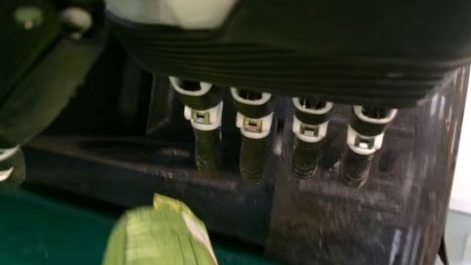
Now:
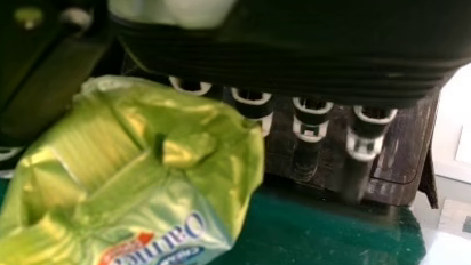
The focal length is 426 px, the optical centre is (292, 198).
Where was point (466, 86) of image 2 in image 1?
out of view
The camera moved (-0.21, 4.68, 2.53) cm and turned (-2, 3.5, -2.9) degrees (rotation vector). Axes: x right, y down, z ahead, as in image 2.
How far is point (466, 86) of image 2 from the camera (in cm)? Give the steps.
Match in image 1: out of view, so can't triangulate
Depth ≈ 64.6 cm
